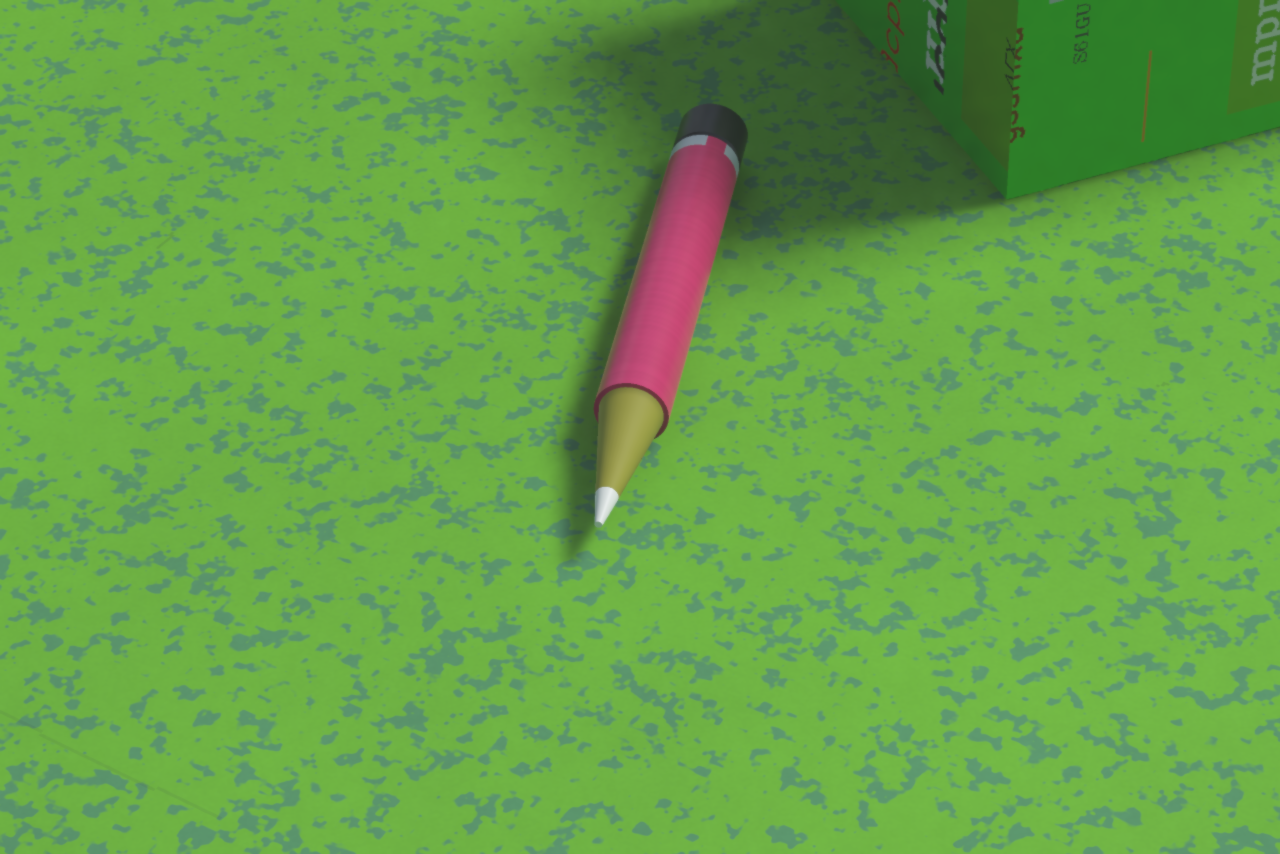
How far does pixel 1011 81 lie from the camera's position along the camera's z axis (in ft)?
1.927

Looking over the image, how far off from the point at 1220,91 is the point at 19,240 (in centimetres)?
19.6

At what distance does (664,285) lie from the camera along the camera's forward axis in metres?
0.567

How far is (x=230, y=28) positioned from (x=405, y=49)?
32mm

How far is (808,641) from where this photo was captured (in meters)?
0.521

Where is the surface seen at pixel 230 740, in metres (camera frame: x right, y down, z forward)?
(-0.056, 0.043, 0.507)

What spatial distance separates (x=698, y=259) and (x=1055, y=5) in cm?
6.9

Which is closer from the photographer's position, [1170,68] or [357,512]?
[357,512]

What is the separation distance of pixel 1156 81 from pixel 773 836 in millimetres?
167

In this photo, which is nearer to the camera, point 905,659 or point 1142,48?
point 905,659

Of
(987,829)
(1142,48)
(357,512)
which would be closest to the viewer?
(987,829)

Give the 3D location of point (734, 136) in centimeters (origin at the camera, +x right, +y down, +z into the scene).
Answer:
(1.5, -4.7, 60.1)

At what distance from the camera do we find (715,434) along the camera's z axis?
557 mm

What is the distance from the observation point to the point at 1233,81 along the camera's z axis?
60.6cm

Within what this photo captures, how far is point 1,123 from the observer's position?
0.623 meters

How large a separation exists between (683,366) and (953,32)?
8.2 cm

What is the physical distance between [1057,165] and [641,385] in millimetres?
93

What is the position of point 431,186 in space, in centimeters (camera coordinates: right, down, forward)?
(-3.4, -3.9, 60.7)

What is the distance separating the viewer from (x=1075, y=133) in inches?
23.56

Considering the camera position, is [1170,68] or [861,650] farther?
[1170,68]

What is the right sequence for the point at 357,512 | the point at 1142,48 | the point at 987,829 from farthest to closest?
the point at 1142,48
the point at 357,512
the point at 987,829

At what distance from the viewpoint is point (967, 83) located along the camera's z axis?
60.4 centimetres

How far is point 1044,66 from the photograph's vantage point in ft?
1.927
